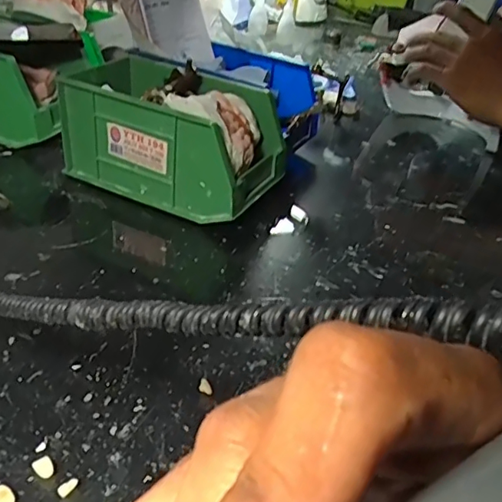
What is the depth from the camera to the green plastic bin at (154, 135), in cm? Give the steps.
Edge pixels: (59, 104), (285, 168)
True size parallel to the image plane: about 20.4 cm
Apparent size = sqrt((285 - 59)^2 + (168 - 104)^2) = 235 px
Focal length: about 540 px
Depth = focal length * true size / apparent size = 540 * 20.4 / 235 = 46.9 cm
